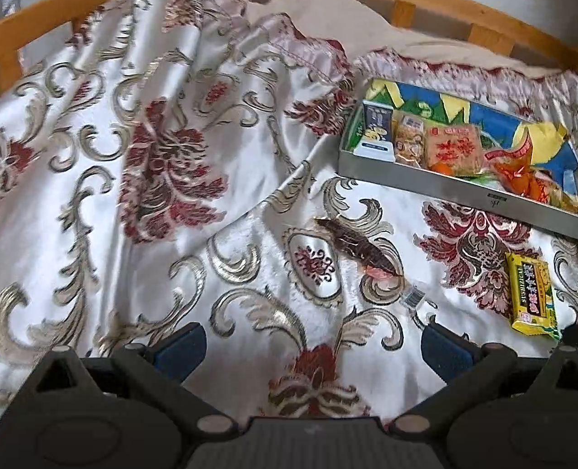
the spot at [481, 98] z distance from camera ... 21 in
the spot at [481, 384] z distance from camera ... 3 in
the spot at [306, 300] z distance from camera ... 10 in
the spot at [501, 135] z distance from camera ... 18 in
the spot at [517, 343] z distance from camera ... 9 in
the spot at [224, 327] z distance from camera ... 9 in
